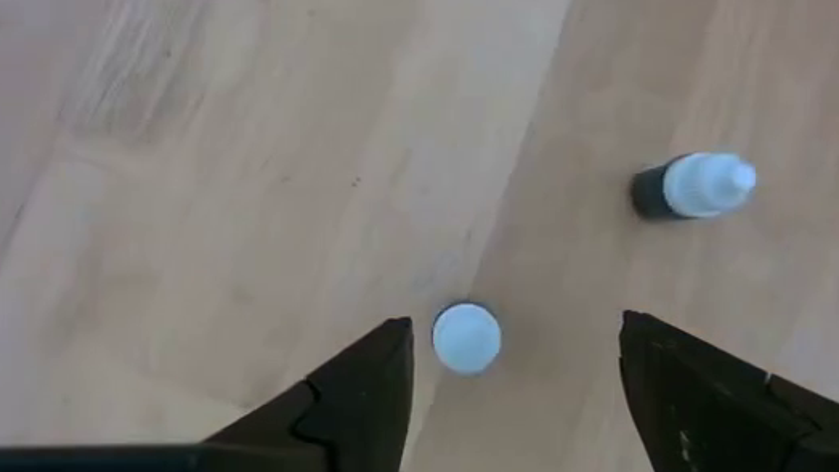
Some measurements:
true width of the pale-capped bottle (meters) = 0.019
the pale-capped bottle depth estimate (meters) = 0.136
